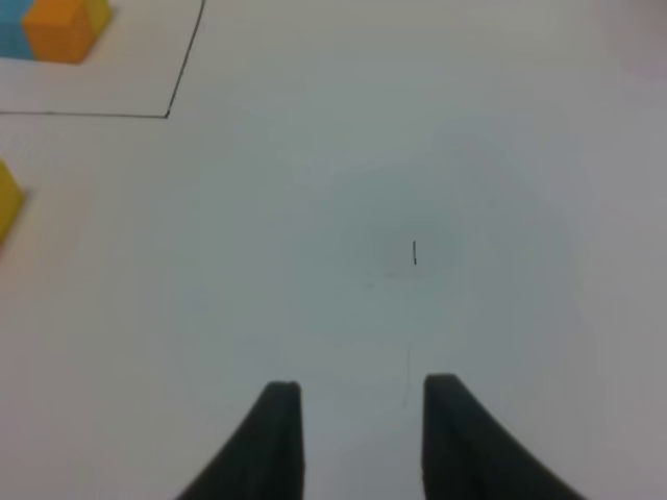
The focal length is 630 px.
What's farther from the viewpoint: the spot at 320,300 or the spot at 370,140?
the spot at 370,140
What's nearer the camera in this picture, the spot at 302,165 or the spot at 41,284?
the spot at 41,284
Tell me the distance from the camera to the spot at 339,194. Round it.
48 cm
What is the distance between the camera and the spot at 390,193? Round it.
49 cm
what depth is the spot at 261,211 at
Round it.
47 cm
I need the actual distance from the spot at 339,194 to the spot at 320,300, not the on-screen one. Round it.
10 cm
